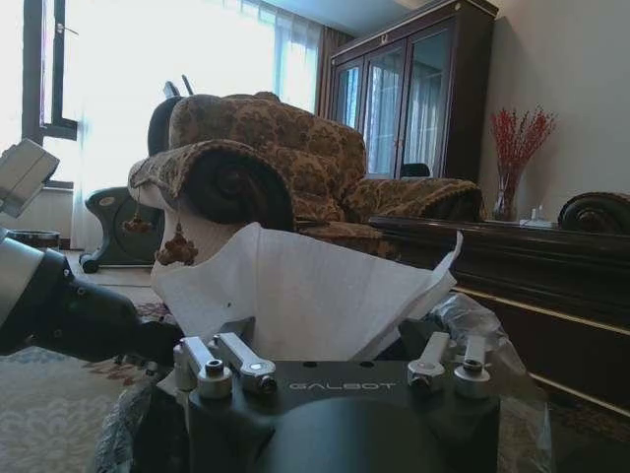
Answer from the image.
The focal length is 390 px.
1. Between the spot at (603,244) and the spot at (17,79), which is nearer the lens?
the spot at (603,244)
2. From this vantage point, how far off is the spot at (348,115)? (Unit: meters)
3.74 m
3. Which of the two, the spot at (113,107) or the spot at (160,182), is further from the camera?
the spot at (113,107)
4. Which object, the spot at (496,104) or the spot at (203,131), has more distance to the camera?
the spot at (496,104)
